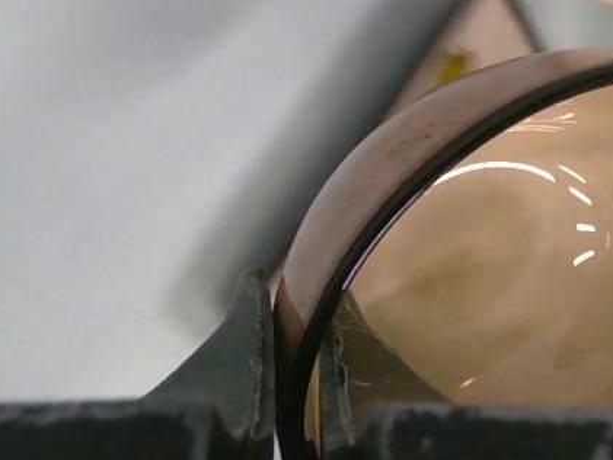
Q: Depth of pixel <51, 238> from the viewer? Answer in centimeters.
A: 20.2 cm
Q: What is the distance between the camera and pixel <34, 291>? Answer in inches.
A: 8.0 in
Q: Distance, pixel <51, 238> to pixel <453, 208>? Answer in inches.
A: 5.0 in
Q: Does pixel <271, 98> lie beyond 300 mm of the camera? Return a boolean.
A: false
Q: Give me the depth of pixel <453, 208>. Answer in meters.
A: 0.163 m
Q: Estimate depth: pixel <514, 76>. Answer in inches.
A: 4.2 in
